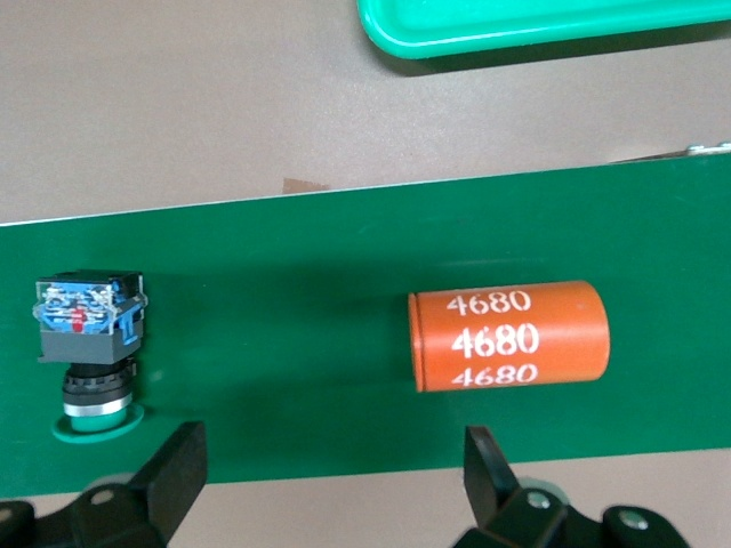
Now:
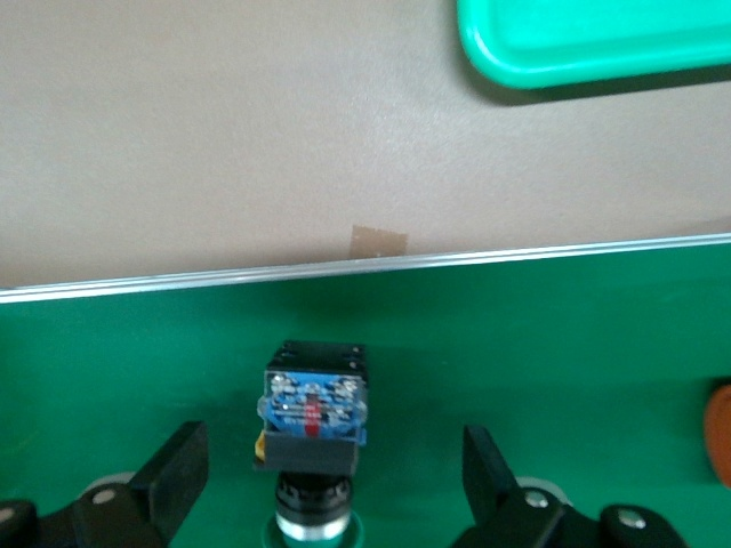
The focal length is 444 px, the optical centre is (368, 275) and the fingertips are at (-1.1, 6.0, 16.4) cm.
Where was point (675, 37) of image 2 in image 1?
[538, 18]
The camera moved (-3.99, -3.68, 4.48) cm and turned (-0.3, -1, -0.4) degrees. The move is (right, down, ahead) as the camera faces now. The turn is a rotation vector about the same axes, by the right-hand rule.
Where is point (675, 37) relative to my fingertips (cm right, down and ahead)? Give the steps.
Match in image 1: (538, 18)
Lens distortion: small
Corrected for the turn = (538, 18) rotated by (0.3, 1, 0.4) degrees = (549, 14)
Disparity in x = 549 - 675 = -126 px
Pixels from centre = 549 - 368 = 181 px
Depth = (focal length * move right - pixels from centre * move ahead) / disparity = (444 * (-3.99) - 181 * 4.48) / (-126) = (-1771.56 - 810.88) / (-126) = -2582.44 / (-126) = 20.5 cm
Right of the camera: about 14.4 cm
Down from the camera: about -11.2 cm
From the fingertips = (right, down, depth) - fingertips = (14.4, -11.2, 20.5) - (-1.1, 6.0, 16.4) = (15.5, -17.2, 4.1) cm
Would closing now pinch that exact spot? no
